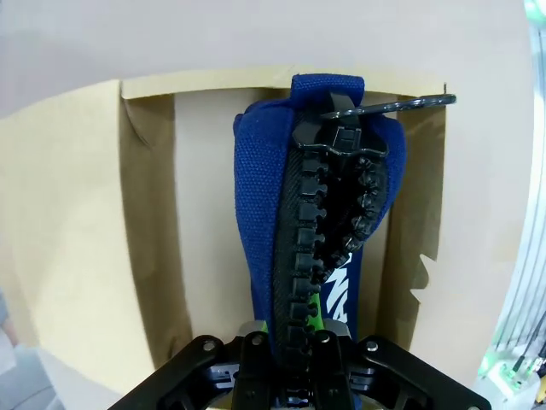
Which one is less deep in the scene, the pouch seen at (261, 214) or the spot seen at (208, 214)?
the pouch
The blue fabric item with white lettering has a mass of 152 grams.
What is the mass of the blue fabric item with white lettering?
The blue fabric item has a mass of 152 grams.
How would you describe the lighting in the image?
Bright and fairly even
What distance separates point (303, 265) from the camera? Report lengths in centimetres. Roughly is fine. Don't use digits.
ten centimetres
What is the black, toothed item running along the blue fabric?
A large zipper
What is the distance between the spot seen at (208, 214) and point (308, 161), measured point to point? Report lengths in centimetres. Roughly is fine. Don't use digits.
seventeen centimetres
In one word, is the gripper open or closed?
Closed
